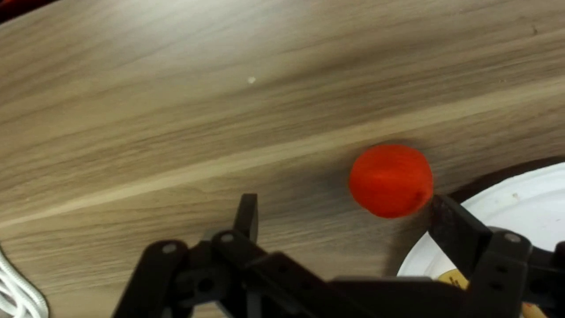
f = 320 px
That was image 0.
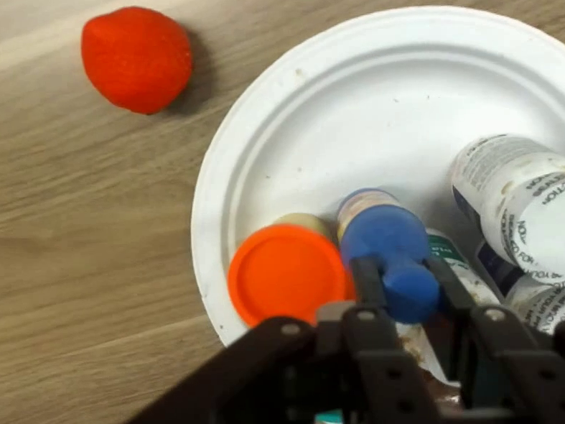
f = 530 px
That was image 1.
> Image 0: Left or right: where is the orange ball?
Right.
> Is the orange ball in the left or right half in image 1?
Left.
